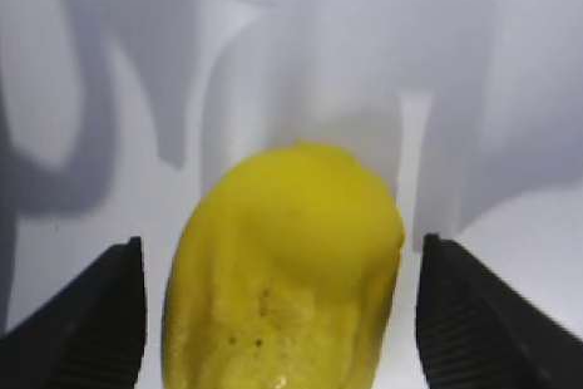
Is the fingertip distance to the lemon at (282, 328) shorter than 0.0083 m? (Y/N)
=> N
